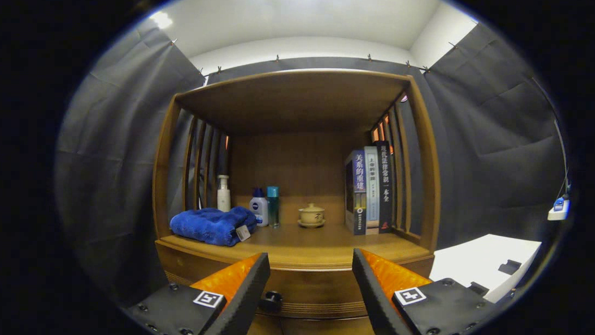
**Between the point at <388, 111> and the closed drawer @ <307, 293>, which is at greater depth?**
I think the point at <388, 111>.

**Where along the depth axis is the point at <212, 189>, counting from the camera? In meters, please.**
0.570 m, roughly.

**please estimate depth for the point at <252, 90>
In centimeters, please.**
Somewhere near 39.0 cm.

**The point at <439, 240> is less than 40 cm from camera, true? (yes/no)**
No

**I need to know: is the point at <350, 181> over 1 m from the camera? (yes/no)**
No

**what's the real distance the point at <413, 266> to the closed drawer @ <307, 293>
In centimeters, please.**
Around 19.4 cm, point to point.

